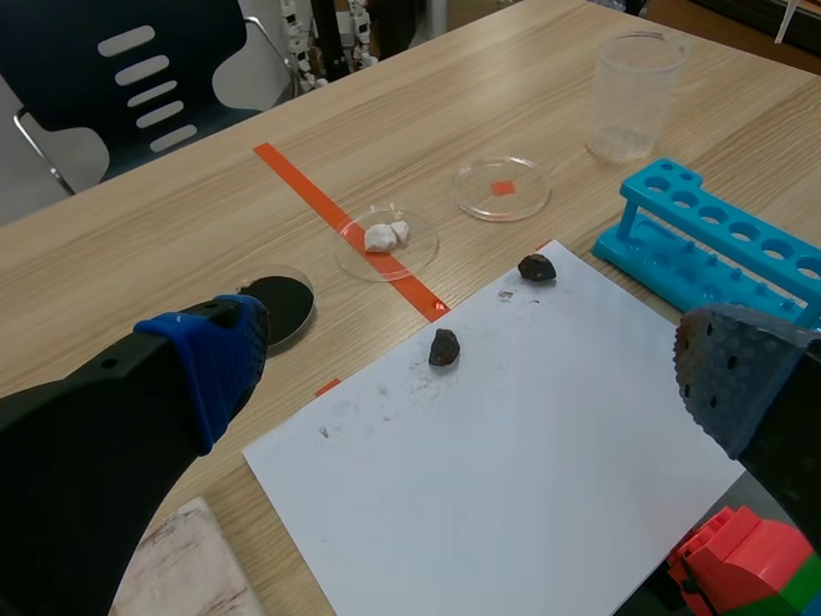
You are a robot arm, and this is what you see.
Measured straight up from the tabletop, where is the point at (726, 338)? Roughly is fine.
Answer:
0.23 m
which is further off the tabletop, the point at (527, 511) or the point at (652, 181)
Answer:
The point at (652, 181)
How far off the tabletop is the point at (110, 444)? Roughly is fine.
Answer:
0.25 m
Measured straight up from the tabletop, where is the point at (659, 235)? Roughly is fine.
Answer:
0.02 m
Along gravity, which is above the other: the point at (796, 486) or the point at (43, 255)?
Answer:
The point at (796, 486)
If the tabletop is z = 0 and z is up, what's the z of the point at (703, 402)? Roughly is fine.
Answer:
0.22 m
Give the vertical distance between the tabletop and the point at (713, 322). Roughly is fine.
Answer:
0.23 m
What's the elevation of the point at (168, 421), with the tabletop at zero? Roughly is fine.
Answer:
0.24 m
